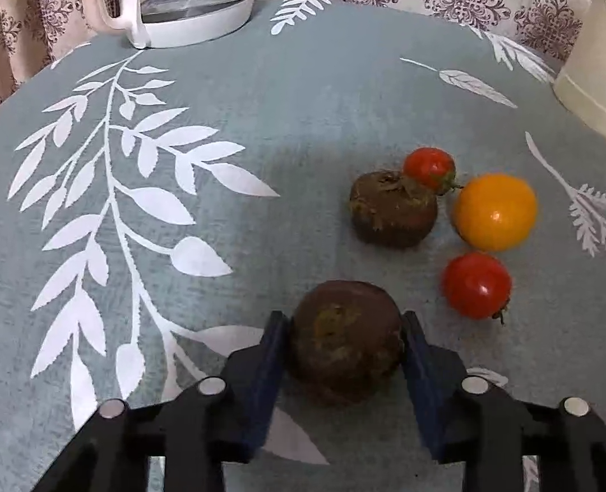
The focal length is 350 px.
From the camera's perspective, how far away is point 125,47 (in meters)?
0.29

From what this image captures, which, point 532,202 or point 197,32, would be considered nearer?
point 532,202

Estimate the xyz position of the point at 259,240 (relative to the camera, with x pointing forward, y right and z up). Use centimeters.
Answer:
(15.3, -2.0, 0.2)

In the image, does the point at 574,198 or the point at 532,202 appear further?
the point at 574,198

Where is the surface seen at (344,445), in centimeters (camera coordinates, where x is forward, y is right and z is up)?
(10.4, 1.3, -6.9)

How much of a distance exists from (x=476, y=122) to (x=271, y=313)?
202 mm

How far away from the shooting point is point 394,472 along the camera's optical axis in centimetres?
9.8

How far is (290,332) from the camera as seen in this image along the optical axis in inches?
4.56

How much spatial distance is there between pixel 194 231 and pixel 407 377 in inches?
4.35

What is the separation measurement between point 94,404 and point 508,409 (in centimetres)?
13.6

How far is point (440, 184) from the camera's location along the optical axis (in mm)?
160

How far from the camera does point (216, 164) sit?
0.18 m

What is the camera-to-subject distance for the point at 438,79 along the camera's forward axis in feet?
0.83

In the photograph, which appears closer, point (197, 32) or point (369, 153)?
point (369, 153)

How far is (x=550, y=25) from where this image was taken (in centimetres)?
37.6

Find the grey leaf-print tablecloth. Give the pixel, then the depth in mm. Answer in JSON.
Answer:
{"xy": [288, 104], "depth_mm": 217}

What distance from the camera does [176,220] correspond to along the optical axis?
15.9 centimetres

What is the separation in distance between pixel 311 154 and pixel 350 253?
0.07 metres
